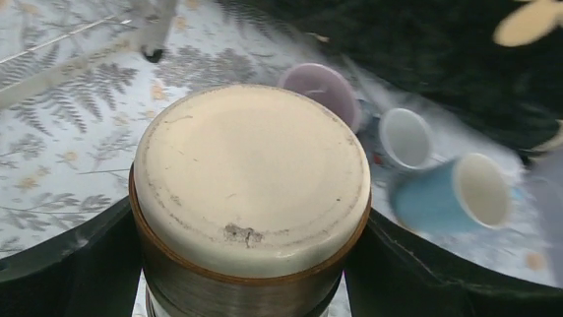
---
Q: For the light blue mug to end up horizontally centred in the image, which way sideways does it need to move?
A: Left.
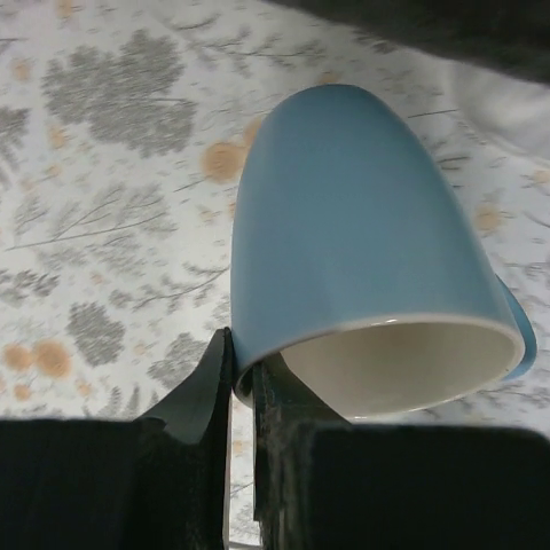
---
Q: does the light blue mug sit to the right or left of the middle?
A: Right.
